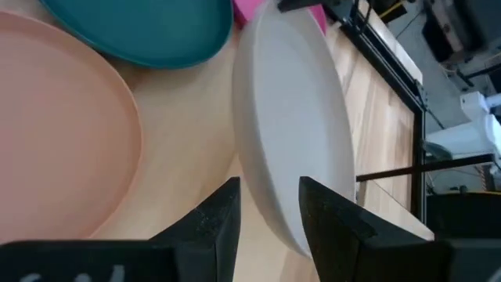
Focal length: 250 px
The remaining forward travel before the fingers are even with the blue plate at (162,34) is 19.9 centimeters.
In the camera picture, the vertical way to aim at the blue plate is up.
The blue plate lies to the gripper's left.
